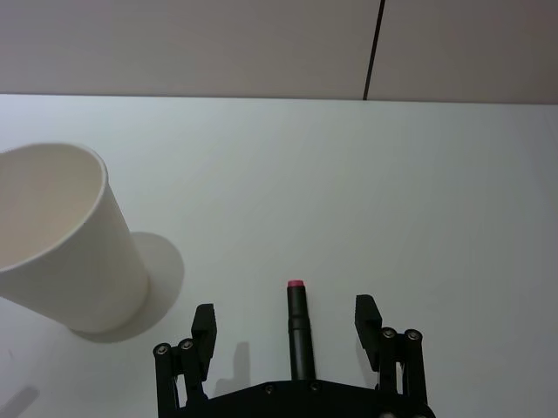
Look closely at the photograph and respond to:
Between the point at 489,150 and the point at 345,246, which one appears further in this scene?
the point at 489,150

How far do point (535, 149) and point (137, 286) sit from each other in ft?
1.340

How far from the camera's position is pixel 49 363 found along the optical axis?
244 mm

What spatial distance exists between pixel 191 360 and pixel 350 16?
339mm

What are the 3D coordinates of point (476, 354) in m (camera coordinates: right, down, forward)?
(0.144, 0.106, 0.247)

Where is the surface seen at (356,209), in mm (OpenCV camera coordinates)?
(72, 0, 317)

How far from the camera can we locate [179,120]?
40.0 centimetres

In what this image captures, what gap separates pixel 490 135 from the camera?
372 millimetres

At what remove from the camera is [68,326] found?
0.229m

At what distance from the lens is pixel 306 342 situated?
233mm

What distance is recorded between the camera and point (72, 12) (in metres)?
0.360

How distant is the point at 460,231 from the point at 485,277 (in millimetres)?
44

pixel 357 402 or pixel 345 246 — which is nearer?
pixel 357 402

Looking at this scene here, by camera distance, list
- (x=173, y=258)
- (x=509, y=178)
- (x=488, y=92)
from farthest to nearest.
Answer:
(x=488, y=92) → (x=509, y=178) → (x=173, y=258)

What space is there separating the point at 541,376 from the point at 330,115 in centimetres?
30.4

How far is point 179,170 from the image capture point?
34.9cm

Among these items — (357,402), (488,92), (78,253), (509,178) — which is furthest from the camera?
(488,92)

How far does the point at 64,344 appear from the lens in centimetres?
25.0

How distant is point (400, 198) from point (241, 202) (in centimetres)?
15.0

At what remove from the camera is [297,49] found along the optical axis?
1.212ft

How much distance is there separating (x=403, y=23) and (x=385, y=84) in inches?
2.65

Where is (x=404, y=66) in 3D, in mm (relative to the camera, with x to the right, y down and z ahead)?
(139, -157, 374)
